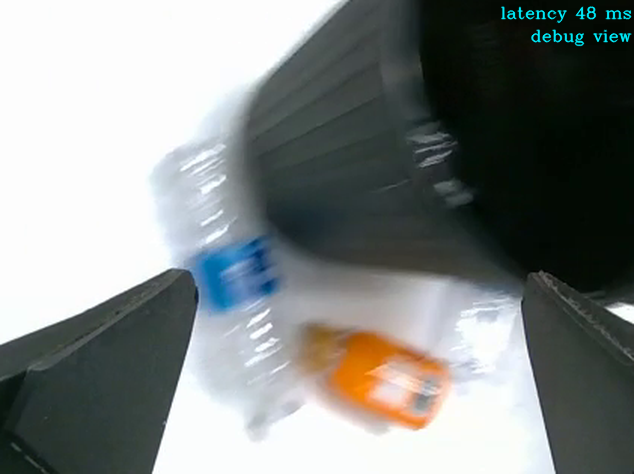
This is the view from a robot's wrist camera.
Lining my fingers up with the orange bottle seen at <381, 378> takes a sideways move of 0.8 cm to the right.
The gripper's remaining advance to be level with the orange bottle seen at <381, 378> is 11.5 cm.
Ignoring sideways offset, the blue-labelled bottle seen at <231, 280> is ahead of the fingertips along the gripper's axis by 14.3 cm.
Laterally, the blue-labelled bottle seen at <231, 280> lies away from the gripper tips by 9.7 cm to the left.
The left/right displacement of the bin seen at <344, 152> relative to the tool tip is 1.3 cm to the left.
